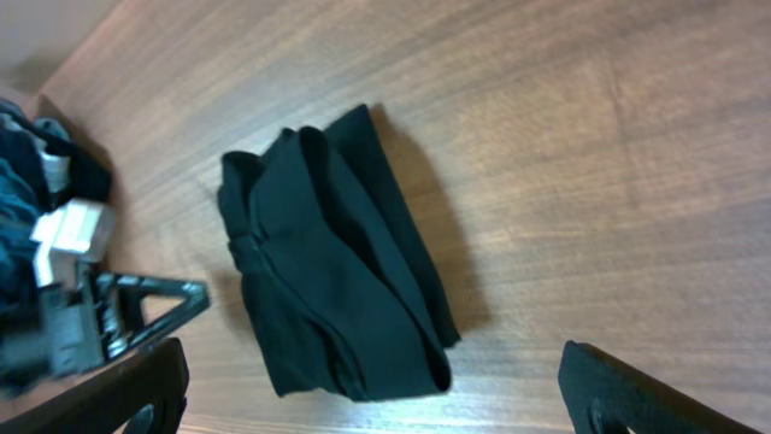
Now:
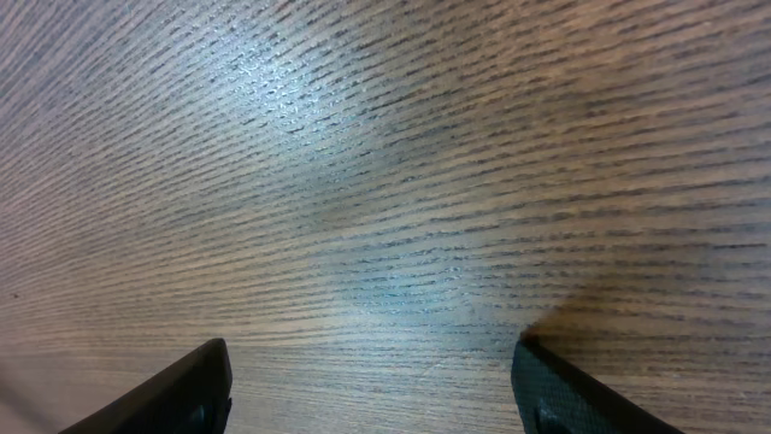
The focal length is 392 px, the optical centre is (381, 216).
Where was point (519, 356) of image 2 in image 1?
on the gripper
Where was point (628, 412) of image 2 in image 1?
on the gripper
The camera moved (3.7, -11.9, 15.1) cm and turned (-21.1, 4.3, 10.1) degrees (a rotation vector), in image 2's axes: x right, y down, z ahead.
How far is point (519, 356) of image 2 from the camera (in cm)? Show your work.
Same point in image 1: it moves with the camera, so can't triangulate
Estimated depth ≈ 9.3 cm
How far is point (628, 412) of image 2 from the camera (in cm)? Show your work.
Same point in image 1: it moves with the camera, so can't triangulate
Estimated depth ≈ 6.0 cm
